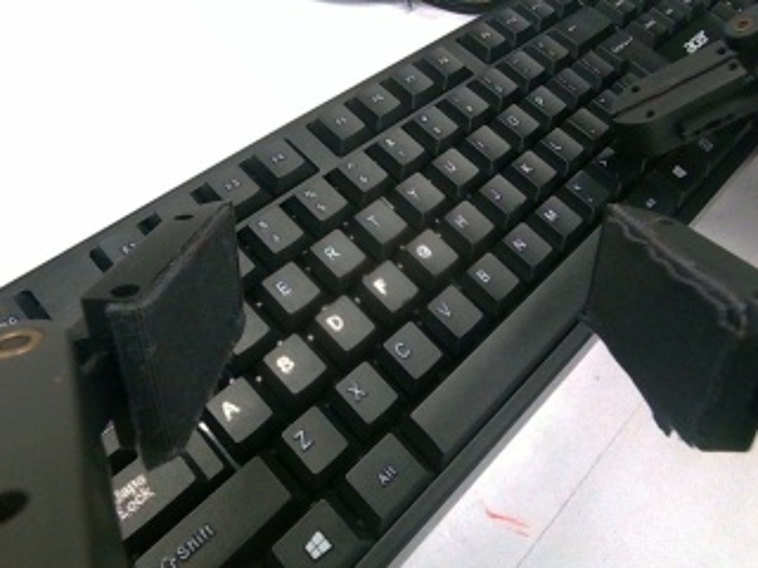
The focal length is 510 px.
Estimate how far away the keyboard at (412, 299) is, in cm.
17.5
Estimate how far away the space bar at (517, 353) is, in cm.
15.1
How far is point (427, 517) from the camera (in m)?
0.136
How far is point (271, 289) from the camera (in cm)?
15.2
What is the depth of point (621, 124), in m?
0.184
